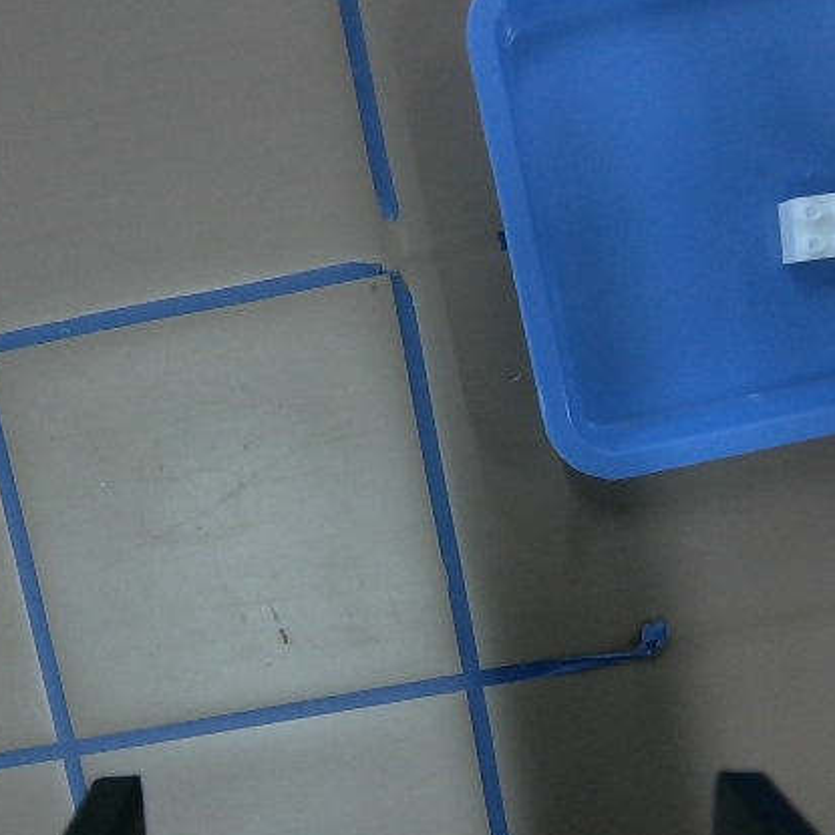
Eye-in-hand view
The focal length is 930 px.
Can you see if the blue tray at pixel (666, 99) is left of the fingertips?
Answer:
nope
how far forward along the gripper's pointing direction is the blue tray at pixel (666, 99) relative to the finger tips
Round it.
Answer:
14 inches
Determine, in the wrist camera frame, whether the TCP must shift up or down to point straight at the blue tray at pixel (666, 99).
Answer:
up
